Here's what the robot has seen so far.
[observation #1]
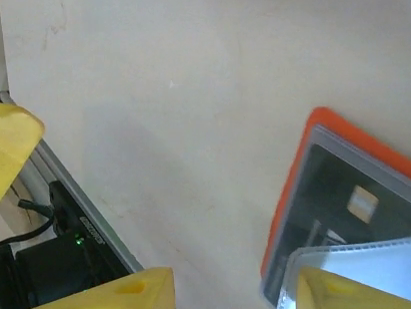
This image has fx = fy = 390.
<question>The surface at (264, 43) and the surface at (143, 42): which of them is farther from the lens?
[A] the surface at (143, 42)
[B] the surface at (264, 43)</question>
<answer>A</answer>
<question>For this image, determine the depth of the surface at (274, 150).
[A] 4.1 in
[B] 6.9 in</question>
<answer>B</answer>
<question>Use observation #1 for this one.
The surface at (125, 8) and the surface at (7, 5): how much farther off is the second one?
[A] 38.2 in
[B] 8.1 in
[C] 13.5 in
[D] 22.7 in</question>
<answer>B</answer>
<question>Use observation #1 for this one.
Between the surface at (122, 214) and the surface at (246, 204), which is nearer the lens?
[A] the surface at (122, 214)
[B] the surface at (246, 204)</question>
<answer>B</answer>
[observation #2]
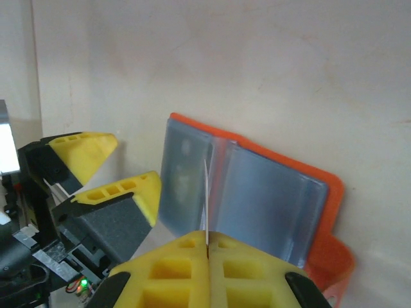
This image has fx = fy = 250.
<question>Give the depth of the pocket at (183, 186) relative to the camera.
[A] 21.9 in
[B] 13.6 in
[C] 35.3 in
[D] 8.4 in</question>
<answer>D</answer>
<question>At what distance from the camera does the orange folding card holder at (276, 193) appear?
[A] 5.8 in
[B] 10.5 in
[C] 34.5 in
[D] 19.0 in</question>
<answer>A</answer>
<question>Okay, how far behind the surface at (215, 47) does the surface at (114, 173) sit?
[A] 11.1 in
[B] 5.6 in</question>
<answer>B</answer>
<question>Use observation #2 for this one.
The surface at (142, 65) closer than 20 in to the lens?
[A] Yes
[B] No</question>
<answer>A</answer>
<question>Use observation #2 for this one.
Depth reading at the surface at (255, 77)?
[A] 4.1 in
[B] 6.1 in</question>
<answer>B</answer>
